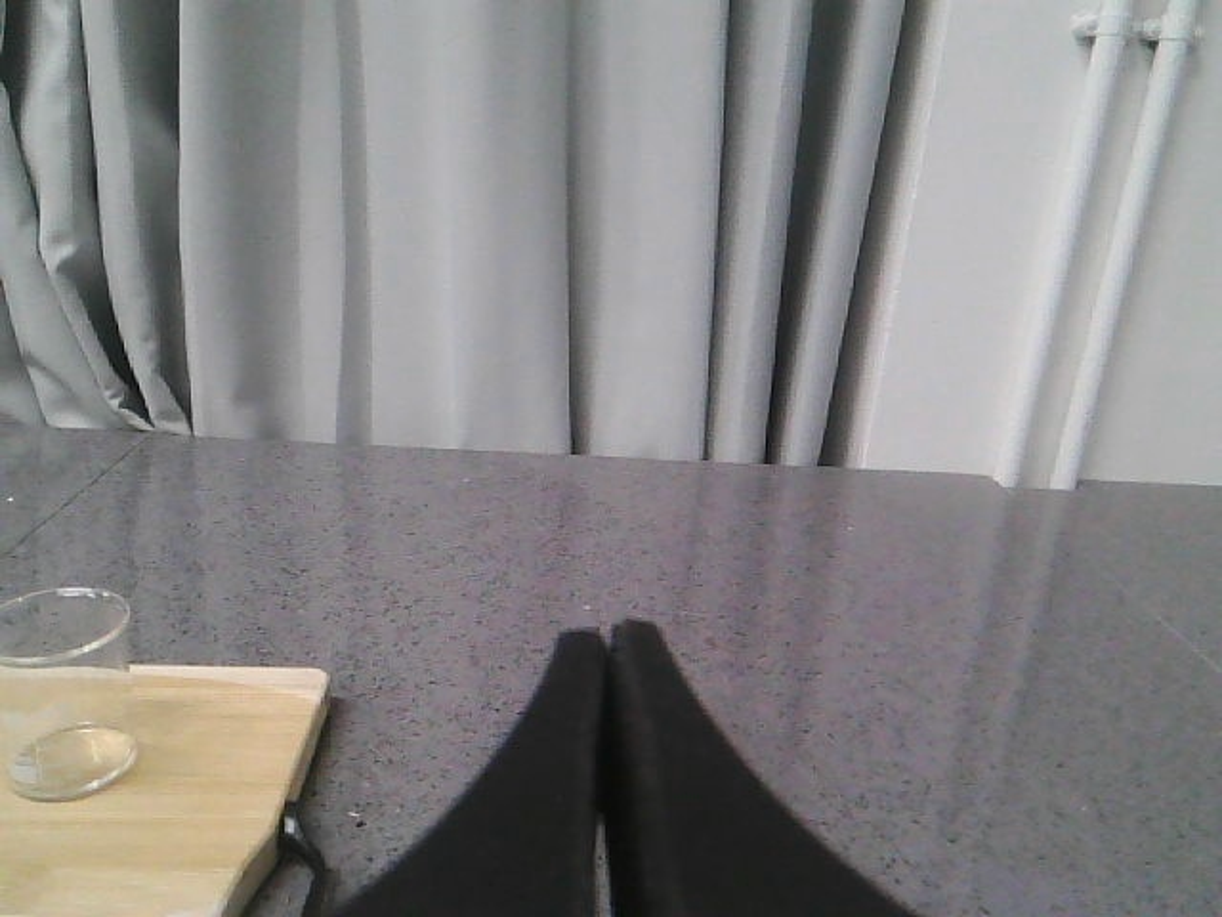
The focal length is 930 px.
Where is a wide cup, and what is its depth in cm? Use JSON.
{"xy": [65, 679], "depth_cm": 32.3}
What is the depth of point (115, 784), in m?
0.346
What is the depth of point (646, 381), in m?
0.753
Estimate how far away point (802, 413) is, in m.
0.770
